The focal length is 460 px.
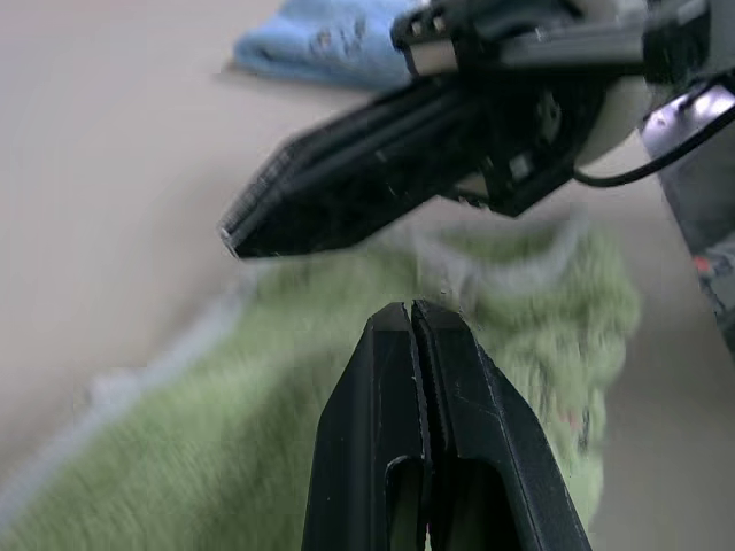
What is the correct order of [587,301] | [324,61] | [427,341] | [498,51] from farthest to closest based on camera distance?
1. [324,61]
2. [587,301]
3. [498,51]
4. [427,341]

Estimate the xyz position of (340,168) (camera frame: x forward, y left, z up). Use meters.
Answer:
(0.106, 0.006, 0.026)

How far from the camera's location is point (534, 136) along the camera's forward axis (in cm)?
12.3

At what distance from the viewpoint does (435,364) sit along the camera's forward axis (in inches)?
2.75

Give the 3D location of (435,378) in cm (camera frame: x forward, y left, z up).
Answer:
(6.7, -1.0, -1.5)

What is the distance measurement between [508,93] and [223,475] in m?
0.111

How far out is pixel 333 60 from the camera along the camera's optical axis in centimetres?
35.8

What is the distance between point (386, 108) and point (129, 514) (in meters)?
0.106

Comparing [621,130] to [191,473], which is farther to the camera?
[621,130]

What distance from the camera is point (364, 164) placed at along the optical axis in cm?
10.7

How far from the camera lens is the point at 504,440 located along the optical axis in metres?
0.060

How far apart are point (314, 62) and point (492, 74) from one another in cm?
29.0

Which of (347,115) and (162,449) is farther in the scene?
(347,115)

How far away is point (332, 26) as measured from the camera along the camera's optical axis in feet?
1.183

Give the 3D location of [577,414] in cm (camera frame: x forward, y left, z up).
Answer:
(12.2, -5.7, -3.7)

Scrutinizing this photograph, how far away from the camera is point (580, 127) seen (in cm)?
12.2

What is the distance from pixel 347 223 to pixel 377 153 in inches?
0.75

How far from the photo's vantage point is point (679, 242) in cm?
24.5

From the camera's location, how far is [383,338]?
0.250ft

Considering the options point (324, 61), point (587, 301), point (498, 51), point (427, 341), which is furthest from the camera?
point (324, 61)

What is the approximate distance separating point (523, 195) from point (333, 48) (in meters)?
0.282

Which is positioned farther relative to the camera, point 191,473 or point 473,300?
point 473,300

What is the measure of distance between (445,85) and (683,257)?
191mm
